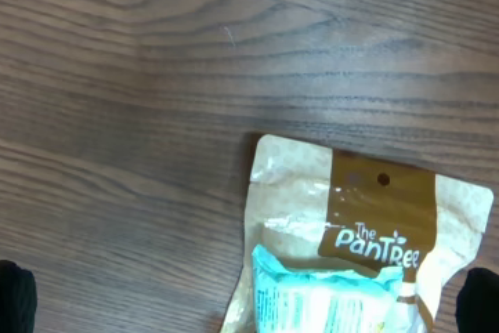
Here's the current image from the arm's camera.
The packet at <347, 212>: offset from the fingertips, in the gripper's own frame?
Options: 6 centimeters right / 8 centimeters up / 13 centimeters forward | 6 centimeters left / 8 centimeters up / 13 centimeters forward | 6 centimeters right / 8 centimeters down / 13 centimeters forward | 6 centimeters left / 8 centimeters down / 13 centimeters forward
6 centimeters right / 8 centimeters down / 13 centimeters forward
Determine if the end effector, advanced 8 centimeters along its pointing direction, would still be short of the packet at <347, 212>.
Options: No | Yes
Yes
